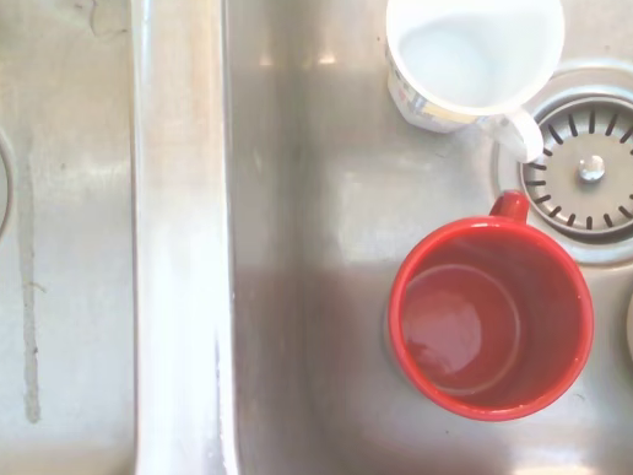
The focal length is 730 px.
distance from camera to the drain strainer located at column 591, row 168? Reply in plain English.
The camera sees the drain strainer located at column 591, row 168 at a depth of 17.0 in.
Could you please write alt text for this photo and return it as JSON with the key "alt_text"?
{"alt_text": "A red mug and a white mug in a stainless steel sink beside a drain strainer, seen from above."}
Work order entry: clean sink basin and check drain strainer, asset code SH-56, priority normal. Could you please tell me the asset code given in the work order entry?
The asset code given is SH-56.
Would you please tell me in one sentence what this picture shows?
The picture shows a metal sink viewed from above, with a white mug and a red mug resting near a slotted drain strainer.
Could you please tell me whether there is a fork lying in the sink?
No, there is no fork to be seen in the sink.
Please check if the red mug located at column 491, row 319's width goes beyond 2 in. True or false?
true
